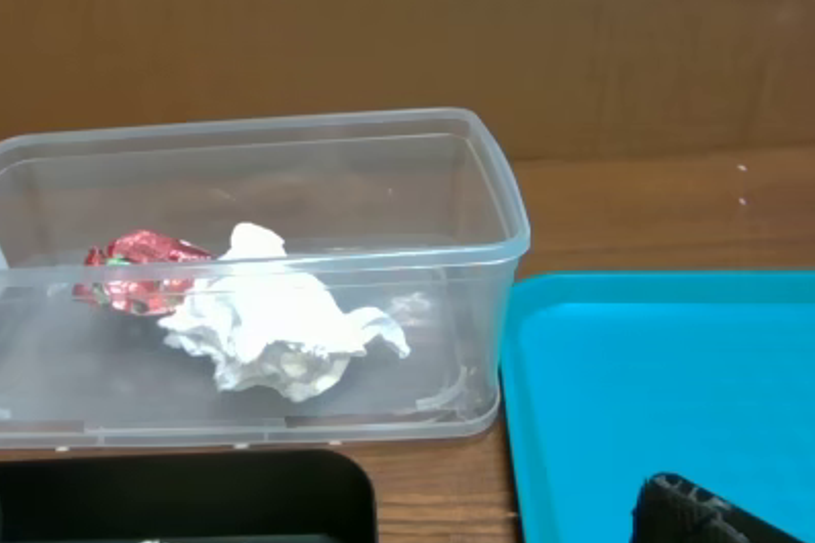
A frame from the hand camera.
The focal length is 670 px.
Question: How far forward of the tool tip is the white napkin at pixel (x=265, y=322), along the tool axis? Tell me briefly.
Answer: 18 centimetres more.

Question: Does the white napkin at pixel (x=265, y=322) lie on the left-hand or right-hand side of the gripper? Tell me briefly.
Answer: Easy: left.

